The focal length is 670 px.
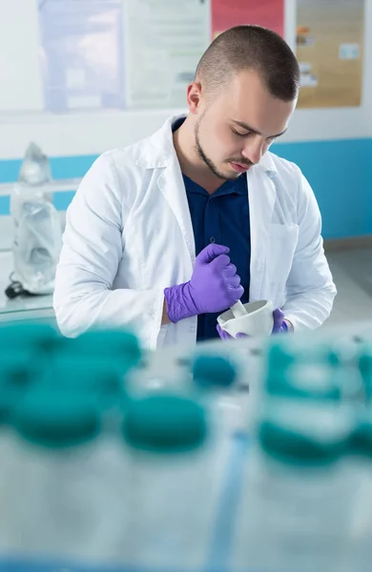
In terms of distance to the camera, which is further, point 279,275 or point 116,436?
point 279,275

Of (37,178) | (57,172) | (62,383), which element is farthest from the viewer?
(57,172)

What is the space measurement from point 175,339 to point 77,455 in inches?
34.4

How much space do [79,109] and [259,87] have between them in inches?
101

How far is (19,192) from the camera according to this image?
6.77ft

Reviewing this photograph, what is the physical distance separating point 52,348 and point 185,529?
9.1 inches

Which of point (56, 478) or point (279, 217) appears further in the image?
point (279, 217)

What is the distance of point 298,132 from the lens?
408 centimetres

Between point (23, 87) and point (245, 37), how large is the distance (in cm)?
244

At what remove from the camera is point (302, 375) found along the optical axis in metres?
0.54

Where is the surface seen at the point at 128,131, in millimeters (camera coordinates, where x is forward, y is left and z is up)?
(3645, 313, 840)

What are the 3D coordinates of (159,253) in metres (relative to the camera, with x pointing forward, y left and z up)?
(1.33, 0.05, 0.07)

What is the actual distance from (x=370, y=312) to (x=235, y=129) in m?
2.33

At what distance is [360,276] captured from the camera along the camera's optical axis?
12.7 feet

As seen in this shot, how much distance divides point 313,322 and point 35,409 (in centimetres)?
98

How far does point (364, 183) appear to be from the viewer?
14.5 feet

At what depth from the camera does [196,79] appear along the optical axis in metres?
1.30

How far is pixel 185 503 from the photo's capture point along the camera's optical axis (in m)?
0.40

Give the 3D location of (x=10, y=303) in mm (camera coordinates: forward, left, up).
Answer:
(1923, 500, -50)

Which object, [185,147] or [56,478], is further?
[185,147]

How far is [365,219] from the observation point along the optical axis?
4.47 meters

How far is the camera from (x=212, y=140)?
1.24m

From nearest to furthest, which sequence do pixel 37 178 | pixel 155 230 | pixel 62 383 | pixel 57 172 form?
1. pixel 62 383
2. pixel 155 230
3. pixel 37 178
4. pixel 57 172
